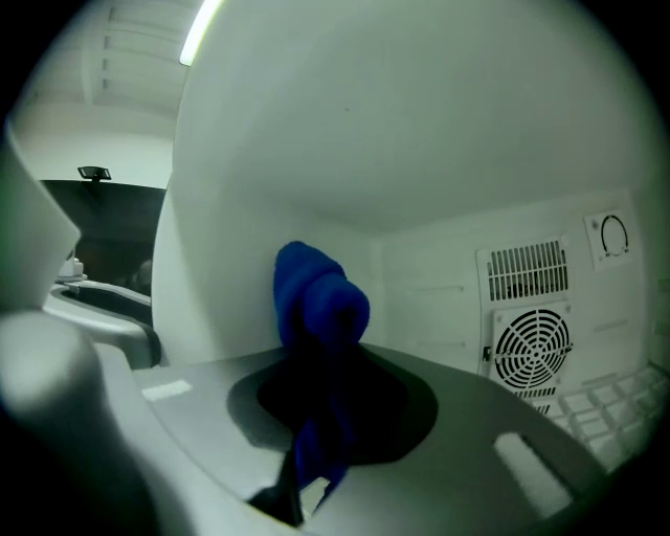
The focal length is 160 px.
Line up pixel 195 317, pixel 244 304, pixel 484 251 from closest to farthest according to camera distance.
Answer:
pixel 195 317 → pixel 244 304 → pixel 484 251

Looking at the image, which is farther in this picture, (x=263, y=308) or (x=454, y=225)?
(x=454, y=225)

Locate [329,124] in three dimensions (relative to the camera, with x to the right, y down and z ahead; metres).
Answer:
(-0.003, -0.055, 0.050)

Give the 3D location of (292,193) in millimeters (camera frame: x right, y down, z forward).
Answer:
(-29, -46, 94)

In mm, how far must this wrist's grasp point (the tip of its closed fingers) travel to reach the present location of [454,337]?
134

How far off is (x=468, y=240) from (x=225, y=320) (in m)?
0.211

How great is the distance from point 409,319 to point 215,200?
204mm

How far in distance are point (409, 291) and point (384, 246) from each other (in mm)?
62

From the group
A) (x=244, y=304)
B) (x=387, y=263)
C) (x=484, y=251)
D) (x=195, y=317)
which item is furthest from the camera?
(x=387, y=263)

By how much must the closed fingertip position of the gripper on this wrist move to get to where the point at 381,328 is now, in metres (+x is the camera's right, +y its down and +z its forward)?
(0.062, 0.025, 0.077)

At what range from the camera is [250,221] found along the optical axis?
0.303 ft

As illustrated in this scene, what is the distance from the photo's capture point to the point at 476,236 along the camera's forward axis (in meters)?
0.127

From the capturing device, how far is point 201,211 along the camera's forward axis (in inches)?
2.77

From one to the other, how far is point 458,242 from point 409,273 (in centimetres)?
6.2

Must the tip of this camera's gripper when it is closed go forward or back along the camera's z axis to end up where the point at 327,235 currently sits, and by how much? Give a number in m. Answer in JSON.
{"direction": "forward", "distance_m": 0.036}

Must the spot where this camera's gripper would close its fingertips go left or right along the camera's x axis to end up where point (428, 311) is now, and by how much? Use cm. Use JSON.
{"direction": "right", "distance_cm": 10.6}

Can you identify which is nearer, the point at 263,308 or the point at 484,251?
the point at 263,308

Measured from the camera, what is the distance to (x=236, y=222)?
3.37 inches

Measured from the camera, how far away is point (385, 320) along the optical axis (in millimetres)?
183

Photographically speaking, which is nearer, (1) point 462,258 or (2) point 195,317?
(2) point 195,317

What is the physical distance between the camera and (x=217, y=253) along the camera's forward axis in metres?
0.076

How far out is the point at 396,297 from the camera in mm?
177

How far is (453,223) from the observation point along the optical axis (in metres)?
0.141

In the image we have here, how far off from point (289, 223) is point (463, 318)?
0.185 m

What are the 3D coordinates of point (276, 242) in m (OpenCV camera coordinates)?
(-0.042, -0.016, 0.106)

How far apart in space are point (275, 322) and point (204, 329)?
0.143ft

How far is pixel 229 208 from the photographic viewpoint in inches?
3.24
